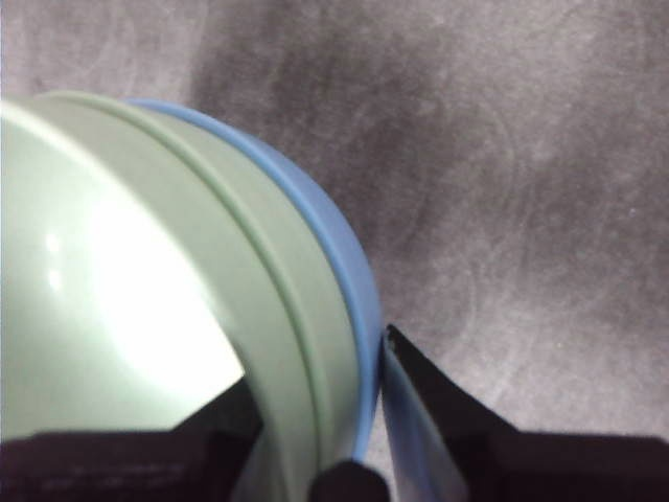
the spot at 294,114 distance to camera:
17.0 centimeters
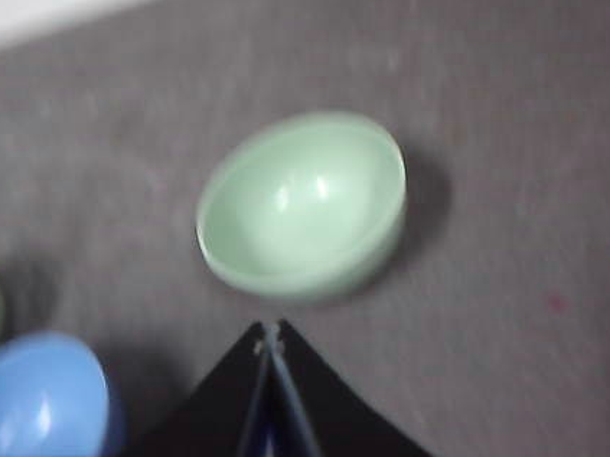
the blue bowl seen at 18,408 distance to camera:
41.8 centimeters
